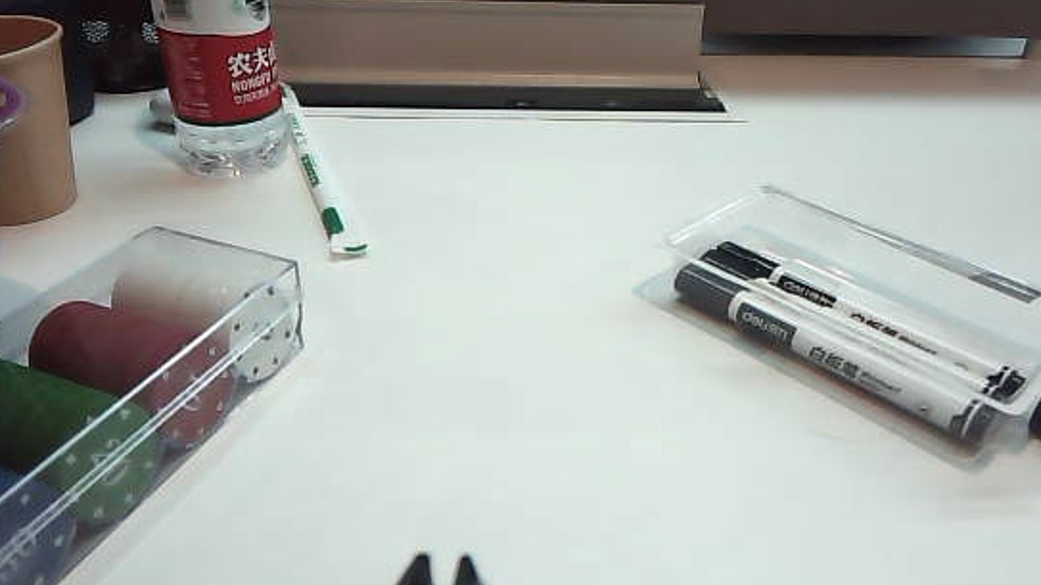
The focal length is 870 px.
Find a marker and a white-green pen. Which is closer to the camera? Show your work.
Marker: at (949, 407), depth ≈ 33.6 cm
White-green pen: at (344, 240), depth ≈ 44.5 cm
Comparison: 33.6 < 44.5
Closer: marker
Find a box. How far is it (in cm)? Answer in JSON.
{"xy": [75, 403], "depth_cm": 28.3}
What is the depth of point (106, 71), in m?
0.635
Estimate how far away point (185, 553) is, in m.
0.278
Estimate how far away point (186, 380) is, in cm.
30.6
